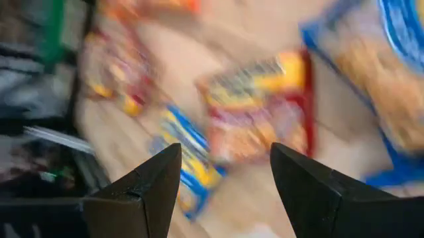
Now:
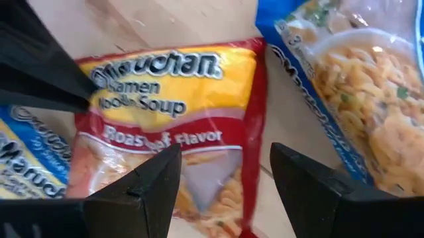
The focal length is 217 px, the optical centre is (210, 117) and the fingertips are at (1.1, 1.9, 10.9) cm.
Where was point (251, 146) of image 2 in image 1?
[307, 108]
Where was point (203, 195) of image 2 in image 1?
[282, 130]
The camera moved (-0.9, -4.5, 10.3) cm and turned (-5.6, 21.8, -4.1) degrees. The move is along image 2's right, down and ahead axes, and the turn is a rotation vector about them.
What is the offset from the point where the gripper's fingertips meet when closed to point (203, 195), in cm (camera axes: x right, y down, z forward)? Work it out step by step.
In image 1: (282, 130)
Lens distortion: small
With the camera's turn undone = (282, 130) rotated by (5.6, -21.8, 4.1) degrees = (197, 110)
Disparity in y = 110 - 195 = -85 px
Pixels from centre = 110 - 117 = -7 px
Depth = (focal length · move down - pixels from centre · move ahead) / disparity = (217 · (-4.5) - (-7) · 10.3) / (-85) = (-976.5 - (-72.1)) / (-85) = -904.4 / (-85) = 10.6 cm
Right of the camera = (x - centre x) · depth / focal length = (203 - 210) · 10.6 / 217 = -0.3 cm
Down from the camera = (y - centre y) · depth / focal length = (195 - 117) · 10.6 / 217 = 3.8 cm
Offset = (right, down, depth) - fingertips = (-0.3, 3.8, 10.6) - (1.1, 1.9, 10.9) = (-1.4, 1.9, -0.3) cm
Would closing now pinch that exact spot? maybe
